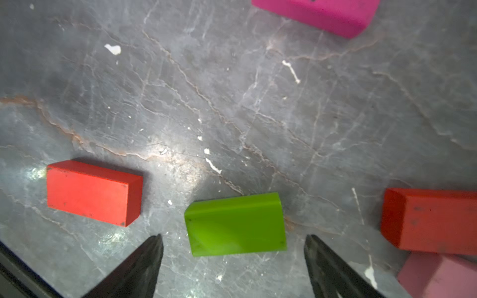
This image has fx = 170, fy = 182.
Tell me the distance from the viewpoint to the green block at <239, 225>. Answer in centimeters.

10.0 cm

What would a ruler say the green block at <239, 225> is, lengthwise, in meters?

0.058 m

